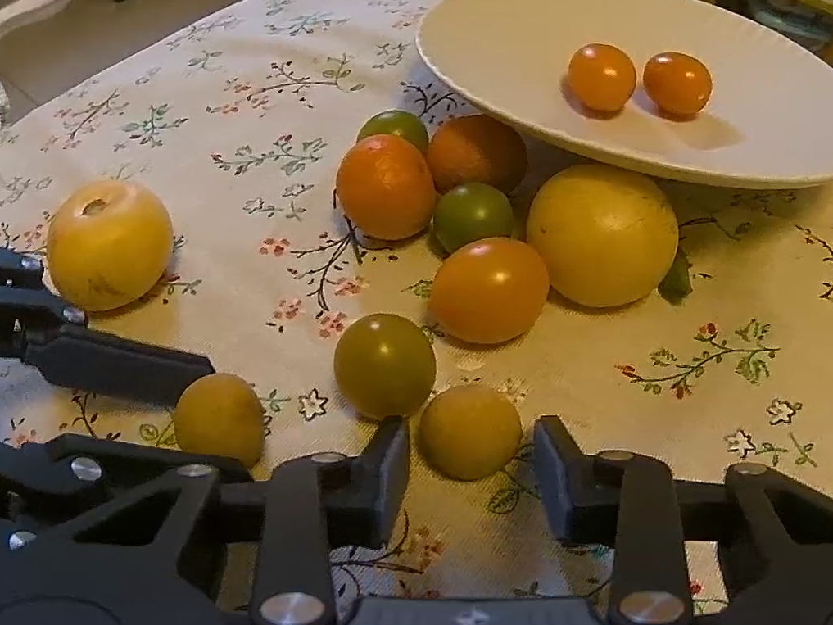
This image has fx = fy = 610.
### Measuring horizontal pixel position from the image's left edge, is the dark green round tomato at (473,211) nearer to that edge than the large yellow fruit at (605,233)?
yes

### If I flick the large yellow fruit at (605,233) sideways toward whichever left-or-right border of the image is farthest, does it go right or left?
left

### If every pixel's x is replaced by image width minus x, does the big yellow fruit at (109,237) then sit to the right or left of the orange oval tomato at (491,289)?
right

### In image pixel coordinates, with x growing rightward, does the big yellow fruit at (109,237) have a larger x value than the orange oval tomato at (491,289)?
no

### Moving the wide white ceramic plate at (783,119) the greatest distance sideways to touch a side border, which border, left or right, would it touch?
left

